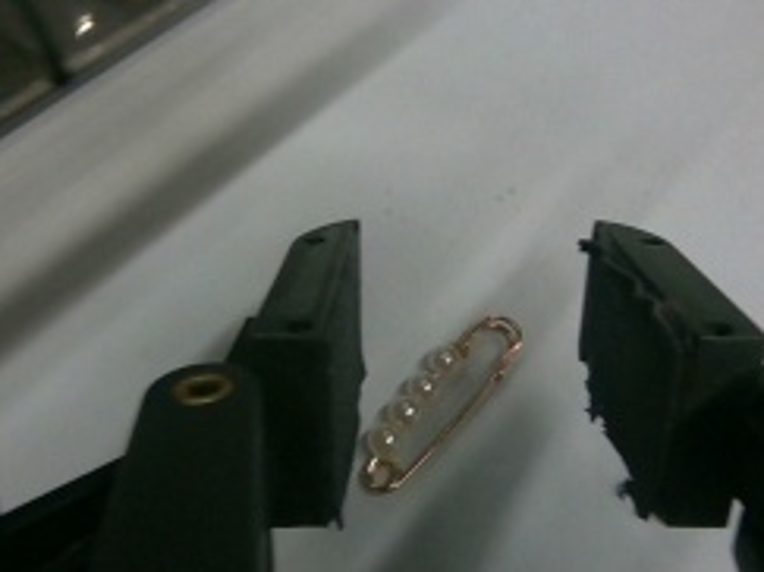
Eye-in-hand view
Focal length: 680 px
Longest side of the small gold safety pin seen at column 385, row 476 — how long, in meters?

Maybe 0.038 meters.

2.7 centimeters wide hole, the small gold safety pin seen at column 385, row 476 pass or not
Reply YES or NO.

YES

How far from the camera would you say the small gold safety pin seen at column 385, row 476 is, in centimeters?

The small gold safety pin seen at column 385, row 476 sits about 11.0 centimeters away.

